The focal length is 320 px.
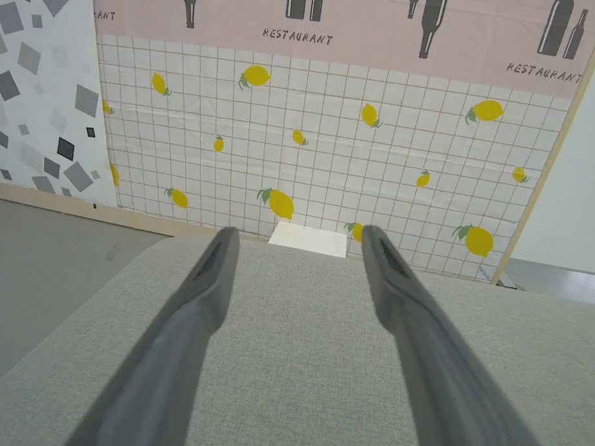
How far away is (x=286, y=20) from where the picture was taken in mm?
753

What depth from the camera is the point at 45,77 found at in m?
0.911

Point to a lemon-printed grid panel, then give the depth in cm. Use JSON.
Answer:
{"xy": [327, 149], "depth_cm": 88.2}

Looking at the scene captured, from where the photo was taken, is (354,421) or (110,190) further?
(110,190)

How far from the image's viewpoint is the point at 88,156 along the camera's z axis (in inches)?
39.89

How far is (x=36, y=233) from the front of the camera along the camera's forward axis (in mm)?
1051

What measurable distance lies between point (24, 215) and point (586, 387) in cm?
157.8

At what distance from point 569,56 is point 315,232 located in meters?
0.758

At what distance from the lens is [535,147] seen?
796 mm

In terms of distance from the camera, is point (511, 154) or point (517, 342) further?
point (511, 154)

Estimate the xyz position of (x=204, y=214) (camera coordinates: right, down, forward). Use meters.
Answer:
(-0.314, -0.032, 1.044)

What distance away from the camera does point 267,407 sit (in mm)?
246

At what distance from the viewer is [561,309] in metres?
0.415

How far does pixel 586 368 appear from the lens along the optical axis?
0.315 metres

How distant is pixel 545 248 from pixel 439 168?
22.65 inches

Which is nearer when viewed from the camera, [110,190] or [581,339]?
[581,339]

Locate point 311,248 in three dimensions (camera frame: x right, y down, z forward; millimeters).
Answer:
(38, 71, 886)

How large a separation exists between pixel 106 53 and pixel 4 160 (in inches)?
25.53
